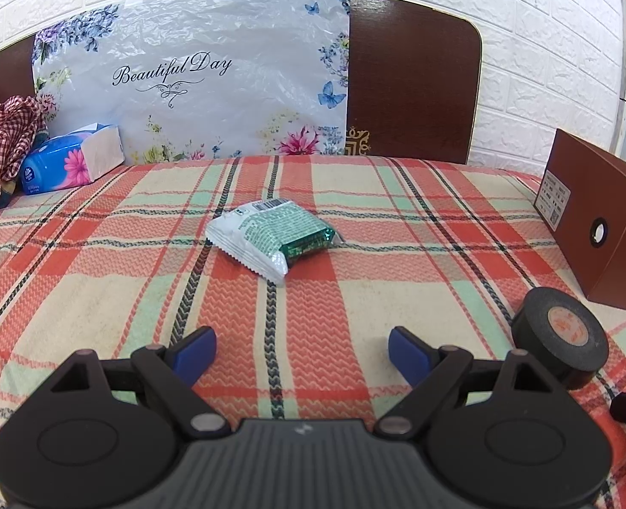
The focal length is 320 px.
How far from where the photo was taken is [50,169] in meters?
0.29

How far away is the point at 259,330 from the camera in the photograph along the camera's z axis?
161 mm

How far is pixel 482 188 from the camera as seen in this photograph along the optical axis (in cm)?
34.8

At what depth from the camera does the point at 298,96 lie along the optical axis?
0.38 m

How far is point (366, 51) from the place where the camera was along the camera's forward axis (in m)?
0.36

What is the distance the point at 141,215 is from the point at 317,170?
196mm

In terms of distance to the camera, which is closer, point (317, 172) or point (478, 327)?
point (478, 327)

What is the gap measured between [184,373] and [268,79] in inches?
14.85

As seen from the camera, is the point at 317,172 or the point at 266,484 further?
the point at 317,172

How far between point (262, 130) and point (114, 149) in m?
0.21

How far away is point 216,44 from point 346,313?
1.203 ft

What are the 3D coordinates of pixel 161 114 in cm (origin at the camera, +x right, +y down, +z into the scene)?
(-20.4, -19.1, 36.7)

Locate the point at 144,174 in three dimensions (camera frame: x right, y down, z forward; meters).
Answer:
(-0.202, -0.097, 0.336)

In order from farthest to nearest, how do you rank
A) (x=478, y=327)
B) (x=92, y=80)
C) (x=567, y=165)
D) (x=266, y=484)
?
(x=92, y=80) → (x=567, y=165) → (x=478, y=327) → (x=266, y=484)

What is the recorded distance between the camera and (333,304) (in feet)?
0.59

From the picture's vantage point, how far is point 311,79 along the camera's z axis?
37.2 centimetres

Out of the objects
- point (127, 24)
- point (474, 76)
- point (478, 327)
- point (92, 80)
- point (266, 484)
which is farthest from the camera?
point (474, 76)

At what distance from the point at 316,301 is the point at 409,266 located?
7.7 centimetres

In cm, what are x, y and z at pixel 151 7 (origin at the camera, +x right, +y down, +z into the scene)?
(-20.9, -32.7, 28.3)

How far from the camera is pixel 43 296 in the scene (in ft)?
0.52

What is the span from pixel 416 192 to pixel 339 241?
140 mm

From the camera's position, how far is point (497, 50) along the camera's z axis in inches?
14.85

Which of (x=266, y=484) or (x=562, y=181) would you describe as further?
(x=562, y=181)
